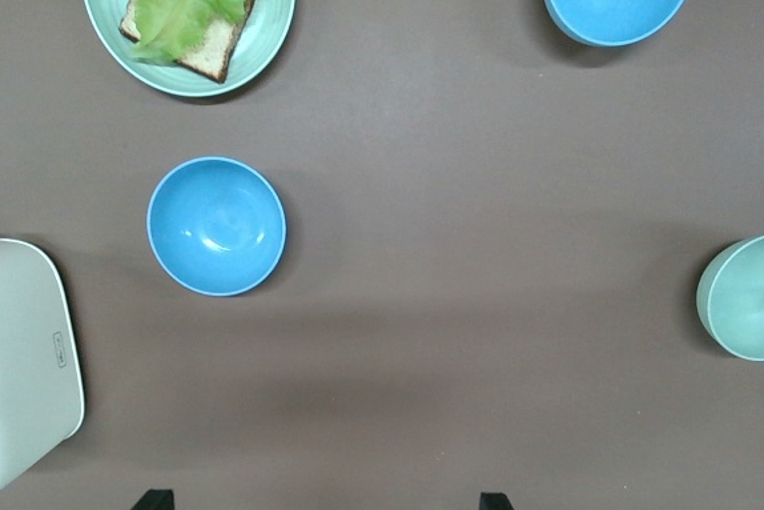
Question: Would at least one of these be false in the camera view: 'the toaster is right of the gripper', 'the gripper is left of the toaster'?
Answer: yes

Question: Would you be wrong to say the blue bowl seen at x=217, y=225 is in neither the centre nor the left of the picture?
Answer: yes

Question: Is the toaster's pixel x-coordinate less than half the image width?
Answer: yes

